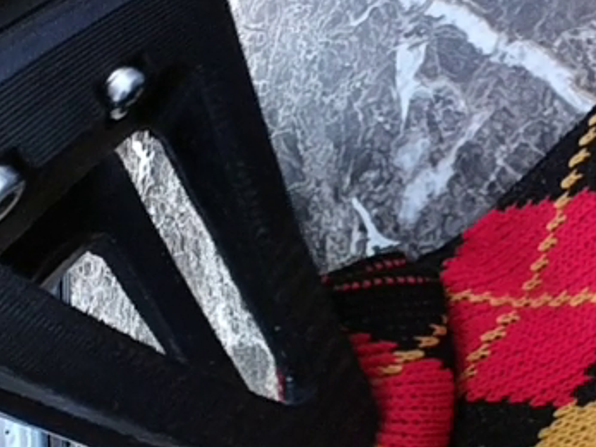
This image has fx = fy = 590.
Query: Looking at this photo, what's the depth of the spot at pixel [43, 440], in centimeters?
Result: Looks like 27.0 centimeters.
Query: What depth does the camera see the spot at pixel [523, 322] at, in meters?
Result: Estimated at 0.084 meters.
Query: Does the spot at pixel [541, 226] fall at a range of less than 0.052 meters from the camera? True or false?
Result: false
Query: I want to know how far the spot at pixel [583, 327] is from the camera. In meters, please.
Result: About 0.076 meters from the camera.
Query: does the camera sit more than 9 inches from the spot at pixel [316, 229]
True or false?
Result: false
